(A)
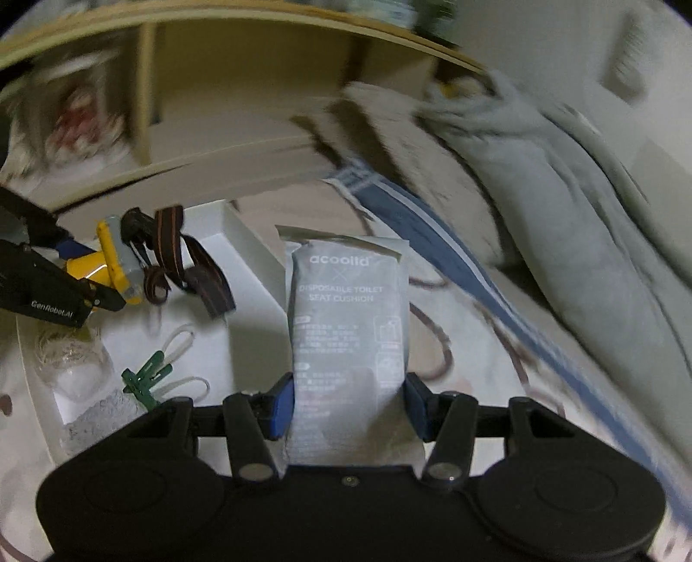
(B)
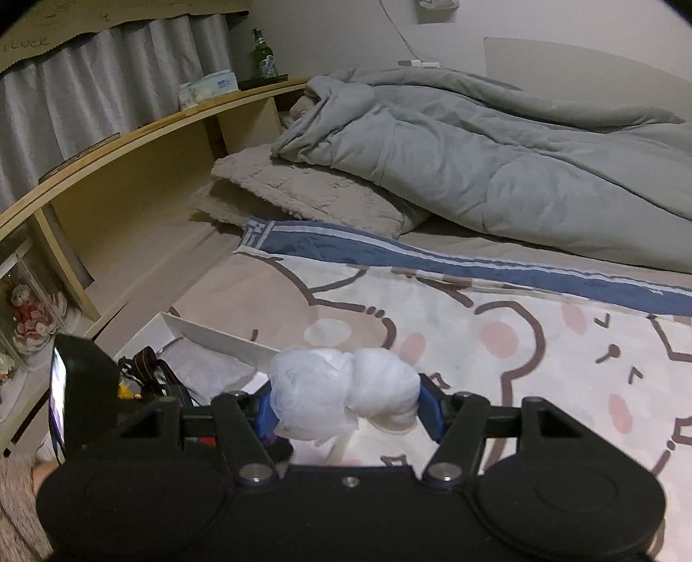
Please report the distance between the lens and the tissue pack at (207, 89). 70.0 cm
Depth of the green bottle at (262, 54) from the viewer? 88.0 cm
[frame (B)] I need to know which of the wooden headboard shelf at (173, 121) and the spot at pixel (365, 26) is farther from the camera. The spot at pixel (365, 26)
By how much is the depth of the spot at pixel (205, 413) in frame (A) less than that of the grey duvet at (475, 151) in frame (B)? 43.8 cm
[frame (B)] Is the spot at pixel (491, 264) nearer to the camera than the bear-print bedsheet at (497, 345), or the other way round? The bear-print bedsheet at (497, 345)
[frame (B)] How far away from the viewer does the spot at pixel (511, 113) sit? 61.4 cm
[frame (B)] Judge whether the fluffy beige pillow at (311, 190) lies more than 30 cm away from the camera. Yes
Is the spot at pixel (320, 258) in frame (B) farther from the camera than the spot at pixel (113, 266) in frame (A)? Yes
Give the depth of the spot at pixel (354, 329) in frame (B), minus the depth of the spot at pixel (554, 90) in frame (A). -29.9 cm
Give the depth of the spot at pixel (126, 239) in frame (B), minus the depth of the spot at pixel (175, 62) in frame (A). 22.8 cm
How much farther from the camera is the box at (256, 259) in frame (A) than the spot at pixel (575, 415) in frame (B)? 9.5 cm
